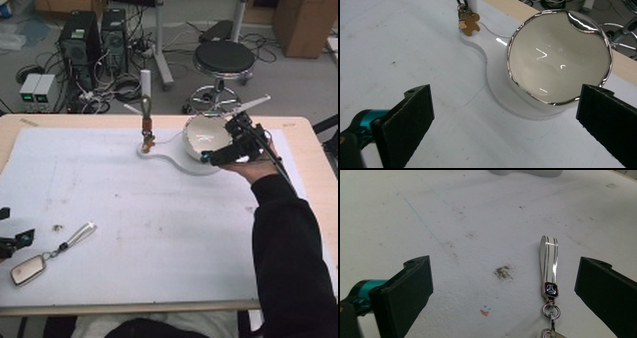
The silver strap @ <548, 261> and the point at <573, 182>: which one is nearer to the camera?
The silver strap @ <548, 261>

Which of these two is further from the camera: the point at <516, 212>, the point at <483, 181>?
The point at <483, 181>

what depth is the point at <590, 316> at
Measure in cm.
About 16.5 centimeters

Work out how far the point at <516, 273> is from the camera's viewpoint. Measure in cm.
About 18.9 centimeters

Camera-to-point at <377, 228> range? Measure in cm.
About 20.4 centimeters

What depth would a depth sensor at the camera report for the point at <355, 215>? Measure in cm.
About 21.4 centimeters

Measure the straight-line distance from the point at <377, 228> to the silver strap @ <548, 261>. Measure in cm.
About 23.0 centimeters

